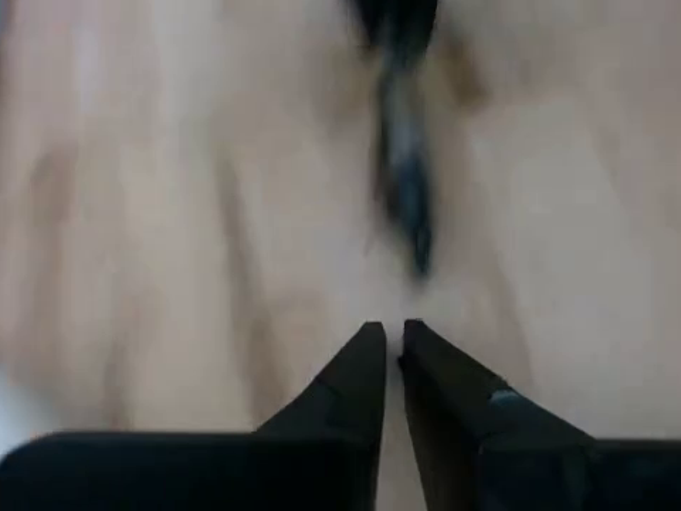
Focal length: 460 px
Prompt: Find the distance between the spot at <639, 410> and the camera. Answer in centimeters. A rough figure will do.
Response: 10

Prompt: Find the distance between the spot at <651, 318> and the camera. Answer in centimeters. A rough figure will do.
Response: 10

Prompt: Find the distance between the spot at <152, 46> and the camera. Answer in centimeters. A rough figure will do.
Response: 15

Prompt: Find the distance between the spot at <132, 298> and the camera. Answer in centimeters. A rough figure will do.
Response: 13

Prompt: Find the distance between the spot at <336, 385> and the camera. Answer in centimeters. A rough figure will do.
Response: 7

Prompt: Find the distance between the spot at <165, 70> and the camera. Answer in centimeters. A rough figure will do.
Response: 15

